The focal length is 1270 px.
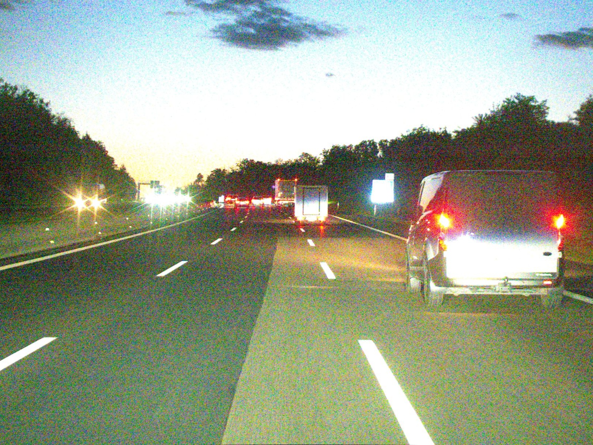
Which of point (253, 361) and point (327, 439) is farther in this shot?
point (253, 361)

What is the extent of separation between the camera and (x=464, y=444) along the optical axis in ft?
26.9

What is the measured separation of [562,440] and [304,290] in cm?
1365

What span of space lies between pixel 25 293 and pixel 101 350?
314 inches

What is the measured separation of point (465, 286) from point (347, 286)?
23.4ft

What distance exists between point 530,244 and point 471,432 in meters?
7.80

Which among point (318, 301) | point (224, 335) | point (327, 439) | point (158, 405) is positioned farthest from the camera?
point (318, 301)

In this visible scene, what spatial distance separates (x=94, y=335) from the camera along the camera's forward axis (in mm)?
14396

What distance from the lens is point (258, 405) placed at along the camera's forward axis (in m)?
9.63

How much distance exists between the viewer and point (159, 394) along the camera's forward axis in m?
10.1

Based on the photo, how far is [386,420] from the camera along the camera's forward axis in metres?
9.03

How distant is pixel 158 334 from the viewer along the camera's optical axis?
14.6 meters

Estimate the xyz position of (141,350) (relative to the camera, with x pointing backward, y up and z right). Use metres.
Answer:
(-12.99, -1.30, -1.59)

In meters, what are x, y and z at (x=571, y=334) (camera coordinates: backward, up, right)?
(-15.15, -1.32, 3.28)

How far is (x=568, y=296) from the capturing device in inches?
630

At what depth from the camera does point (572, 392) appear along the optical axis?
34.2 feet

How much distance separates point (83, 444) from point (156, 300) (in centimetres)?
1131

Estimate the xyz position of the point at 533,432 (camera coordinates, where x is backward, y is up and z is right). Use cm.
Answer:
(-862, -142, 161)

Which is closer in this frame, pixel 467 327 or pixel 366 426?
pixel 366 426

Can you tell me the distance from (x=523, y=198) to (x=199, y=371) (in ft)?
20.3

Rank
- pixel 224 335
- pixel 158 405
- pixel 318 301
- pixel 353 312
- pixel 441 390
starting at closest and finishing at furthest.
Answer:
pixel 158 405 → pixel 441 390 → pixel 224 335 → pixel 353 312 → pixel 318 301

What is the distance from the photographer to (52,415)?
9.11 meters

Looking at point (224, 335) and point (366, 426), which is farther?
point (224, 335)
